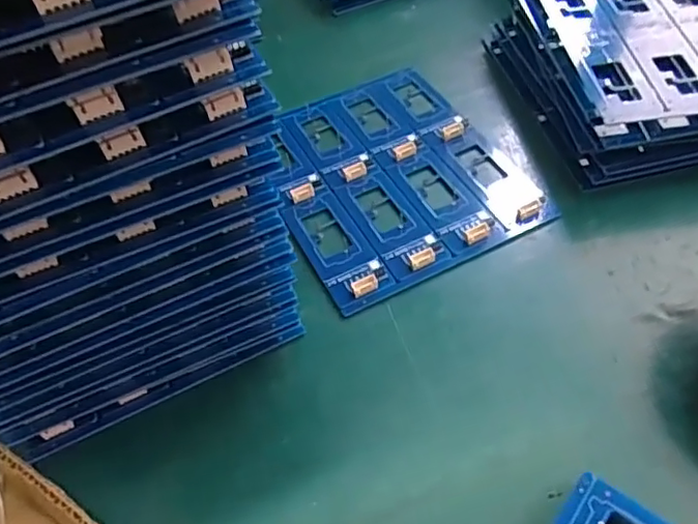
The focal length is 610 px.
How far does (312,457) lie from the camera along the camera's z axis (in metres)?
0.318

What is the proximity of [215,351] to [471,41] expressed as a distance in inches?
14.26

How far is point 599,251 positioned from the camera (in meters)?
0.385

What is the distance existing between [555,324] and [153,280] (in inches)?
8.80

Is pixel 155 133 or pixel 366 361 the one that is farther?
pixel 366 361

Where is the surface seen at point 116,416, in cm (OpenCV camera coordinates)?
(-12.8, 8.5, 33.2)

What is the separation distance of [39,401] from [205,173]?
0.153m

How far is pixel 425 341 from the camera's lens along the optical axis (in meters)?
0.352

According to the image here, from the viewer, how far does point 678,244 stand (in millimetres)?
384

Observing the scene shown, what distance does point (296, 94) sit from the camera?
0.525 meters

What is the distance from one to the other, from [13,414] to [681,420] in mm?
340

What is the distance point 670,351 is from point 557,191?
5.20 inches

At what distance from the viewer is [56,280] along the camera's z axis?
0.816ft

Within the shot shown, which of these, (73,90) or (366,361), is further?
(366,361)

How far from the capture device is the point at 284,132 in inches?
18.20

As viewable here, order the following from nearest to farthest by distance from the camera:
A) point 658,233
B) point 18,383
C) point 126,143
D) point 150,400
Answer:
point 126,143
point 18,383
point 150,400
point 658,233

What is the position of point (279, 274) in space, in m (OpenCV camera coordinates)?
(-0.036, 0.007, 0.311)

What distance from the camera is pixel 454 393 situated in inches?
13.00

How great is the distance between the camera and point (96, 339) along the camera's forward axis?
0.948 ft

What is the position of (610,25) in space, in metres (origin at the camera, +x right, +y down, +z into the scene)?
(0.184, -0.167, 0.426)

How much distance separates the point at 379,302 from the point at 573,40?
23.1 cm

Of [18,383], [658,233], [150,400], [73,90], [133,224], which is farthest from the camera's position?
[658,233]

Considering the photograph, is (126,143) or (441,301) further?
(441,301)
